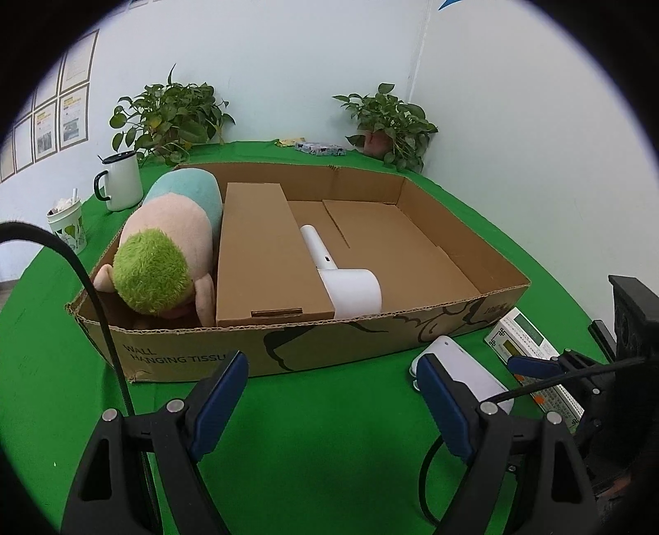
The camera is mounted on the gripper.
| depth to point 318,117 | 104 centimetres |
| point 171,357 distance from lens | 15 centimetres |
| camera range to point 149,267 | 15 centimetres |
